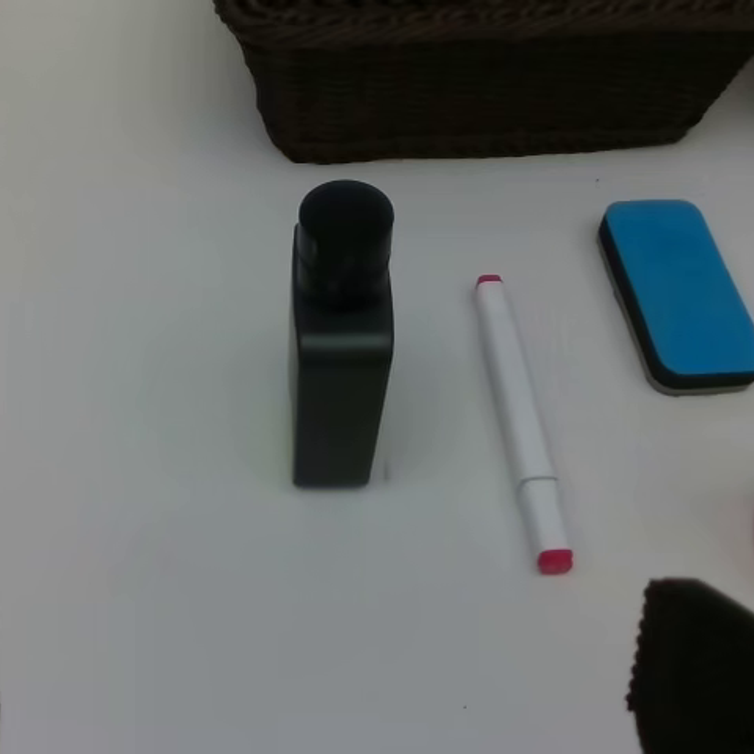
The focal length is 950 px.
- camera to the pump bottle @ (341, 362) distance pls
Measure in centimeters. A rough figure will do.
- approximately 33 cm
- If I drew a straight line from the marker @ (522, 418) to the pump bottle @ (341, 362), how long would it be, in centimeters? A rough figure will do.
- approximately 12 cm
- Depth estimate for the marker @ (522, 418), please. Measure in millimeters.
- approximately 421 mm
